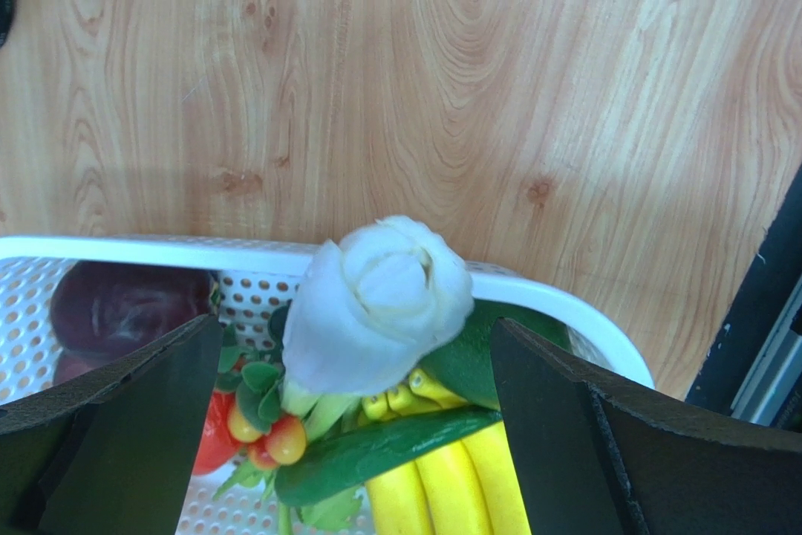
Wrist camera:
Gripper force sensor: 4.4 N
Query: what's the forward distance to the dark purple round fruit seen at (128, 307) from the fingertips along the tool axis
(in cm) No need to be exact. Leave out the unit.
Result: 6
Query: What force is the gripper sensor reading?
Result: The gripper force sensor reads 4.4 N.
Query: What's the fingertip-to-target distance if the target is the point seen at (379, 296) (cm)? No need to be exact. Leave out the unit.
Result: 2
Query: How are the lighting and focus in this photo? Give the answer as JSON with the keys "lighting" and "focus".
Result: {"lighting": "bright, with some glare on the wood-grain surface", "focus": "slightly soft, but objects are recognisable"}
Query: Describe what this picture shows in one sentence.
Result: A gripper's two dark fingers are around a white, leafy, cabbage-like item above a white perforated basket of fruit and vegetables, including yellow bananas and a green cucumber-like item, on a wood-grain surface.
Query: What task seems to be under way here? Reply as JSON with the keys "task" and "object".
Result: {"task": "picking up an item from a basket or placing it there", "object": "white leafy vegetable-like item"}
